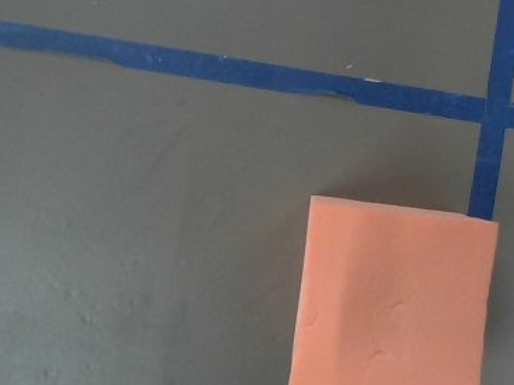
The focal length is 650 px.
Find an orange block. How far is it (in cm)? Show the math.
Location: (394, 288)
Endpoints: (300, 302), (484, 322)
Apparent size = √((484 − 300)² + (322 − 302)²) = 185 px
Physical size ≈ 5.6 cm
Depth = focal length × physical size / apparent size = 650 × 5.6 / 185 = 19.7 cm
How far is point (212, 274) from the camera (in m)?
0.249
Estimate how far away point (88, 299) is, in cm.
24.7
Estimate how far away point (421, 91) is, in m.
0.250
